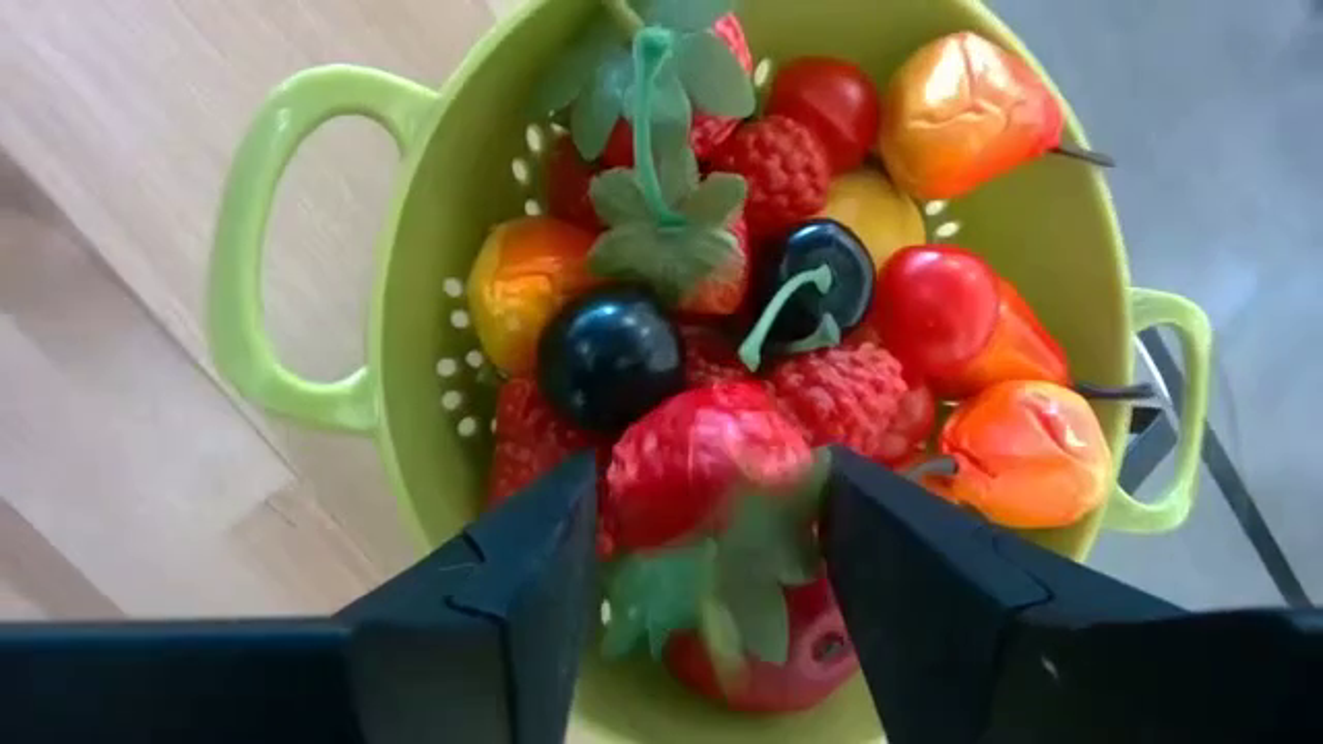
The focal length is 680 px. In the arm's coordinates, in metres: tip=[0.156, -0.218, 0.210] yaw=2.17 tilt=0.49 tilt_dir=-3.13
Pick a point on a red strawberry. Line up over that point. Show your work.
Red strawberry: pixel (703, 466)
Going straight down, the gripper lands at: (723, 481)
Offset right in the image ≈ -0.007 m
Offset up in the image ≈ 0.004 m
Image right, in the arm's axes = (cos(yaw), sin(yaw)) = (cos(2.17), sin(2.17)) = (-0.564, 0.826)
Image up, in the arm's axes = (-sin(yaw), cos(yaw)) = (-0.826, -0.564)
Move = offset right * image right + offset up * image up = -0.007 * (-0.564, 0.826) + 0.004 * (-0.826, -0.564) = (0.001, -0.008) m
New position = tip + move = (0.156, -0.218) + (0.001, -0.008) = (0.157, -0.226) m
Length of the move = sqrt(0.001^2 + (-0.008)^2) = 0.008 m
Lined up before the move (within 0.02 m)? 0.008 < 0.02, so yes
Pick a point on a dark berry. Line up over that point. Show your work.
Dark berry: pixel (608, 358)
Going straight down, the gripper lands at: (723, 481)
Offset right in the image ≈ -0.018 m
Offset up in the image ≈ 0.020 m
Image right, in the arm's axes = (cos(yaw), sin(yaw)) = (cos(2.17), sin(2.17)) = (-0.564, 0.826)
Image up, in the arm's axes = (-sin(yaw), cos(yaw)) = (-0.826, -0.564)
Move = offset right * image right + offset up * image up = -0.018 * (-0.564, 0.826) + 0.020 * (-0.826, -0.564) = (-0.006, -0.026) m
New position = tip + move = (0.156, -0.218) + (-0.006, -0.026) = (0.150, -0.244) m
Length of the move = sqrt((-0.006)^2 + (-0.026)^2) = 0.027 m
Lined up before the move (within 0.02 m)? 0.027 >= 0.02, so no
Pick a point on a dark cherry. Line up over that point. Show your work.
Dark cherry: pixel (823, 267)
Going straight down, the gripper lands at: (723, 481)
Offset right in the image ≈ 0.019 m
Offset up in the image ≈ 0.037 m
Image right, in the arm's axes = (cos(yaw), sin(yaw)) = (cos(2.17), sin(2.17)) = (-0.564, 0.826)
Image up, in the arm's axes = (-sin(yaw), cos(yaw)) = (-0.826, -0.564)
Move = offset right * image right + offset up * image up = 0.019 * (-0.564, 0.826) + 0.037 * (-0.826, -0.564) = (-0.041, -0.005) m
New position = tip + move = (0.156, -0.218) + (-0.041, -0.005) = (0.115, -0.223) m
Length of the move = sqrt((-0.041)^2 + (-0.005)^2) = 0.041 m
Lined up before the move (within 0.02 m)? 0.041 >= 0.02, so no
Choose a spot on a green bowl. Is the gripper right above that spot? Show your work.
Green bowl: pixel (414, 267)
Going straight down, the gripper lands at: (723, 481)
Offset right in the image ≈ -0.049 m
Offset up in the image ≈ 0.035 m
Image right, in the arm's axes = (cos(yaw), sin(yaw)) = (cos(2.17), sin(2.17)) = (-0.564, 0.826)
Image up, in the arm's axes = (-sin(yaw), cos(yaw)) = (-0.826, -0.564)
Move = offset right * image right + offset up * image up = -0.049 * (-0.564, 0.826) + 0.035 * (-0.826, -0.564) = (-0.001, -0.060) m
New position = tip + move = (0.156, -0.218) + (-0.001, -0.060) = (0.155, -0.278) m
Length of the move = sqrt((-0.001)^2 + (-0.060)^2) = 0.060 m
Lined up (within 0.02 m)? 0.060 >= 0.02, so no
